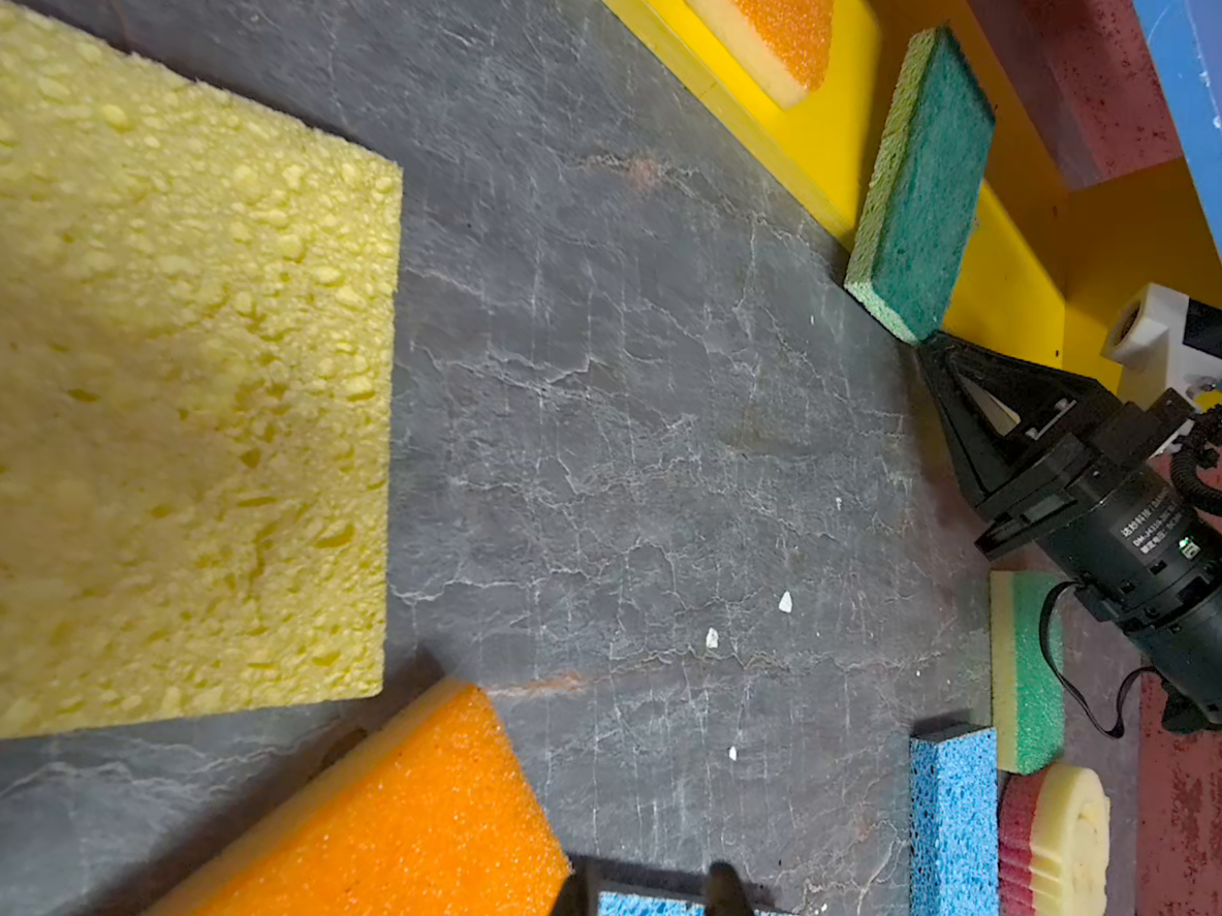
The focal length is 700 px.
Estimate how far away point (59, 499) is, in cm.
12.4
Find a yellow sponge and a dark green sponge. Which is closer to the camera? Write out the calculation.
Yellow sponge: pixel (166, 449), depth ≈ 13.5 cm
Dark green sponge: pixel (917, 217), depth ≈ 32.9 cm
Compare the depths: 13.5 < 32.9
Closer to the camera: yellow sponge
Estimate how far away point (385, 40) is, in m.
0.186
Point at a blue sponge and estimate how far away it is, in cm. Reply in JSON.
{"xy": [951, 896], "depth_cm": 35.9}
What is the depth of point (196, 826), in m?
0.150
